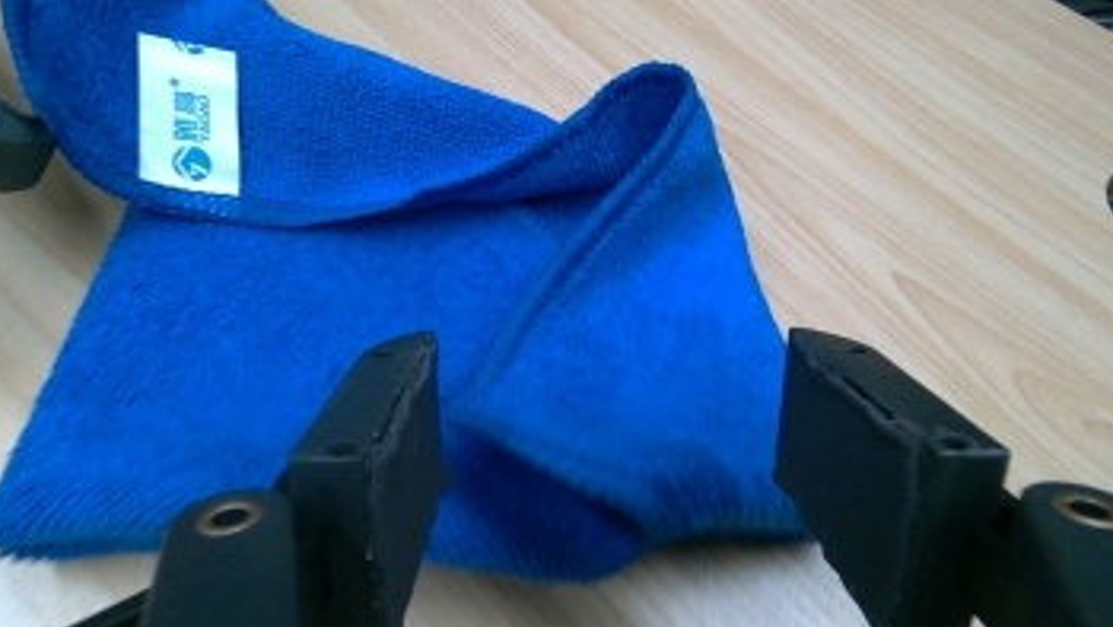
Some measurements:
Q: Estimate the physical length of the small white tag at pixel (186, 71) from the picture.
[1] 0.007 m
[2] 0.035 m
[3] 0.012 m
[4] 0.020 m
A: [2] 0.035 m
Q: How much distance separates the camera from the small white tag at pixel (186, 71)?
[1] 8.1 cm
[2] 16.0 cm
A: [2] 16.0 cm
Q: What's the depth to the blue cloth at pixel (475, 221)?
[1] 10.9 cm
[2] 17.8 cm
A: [2] 17.8 cm
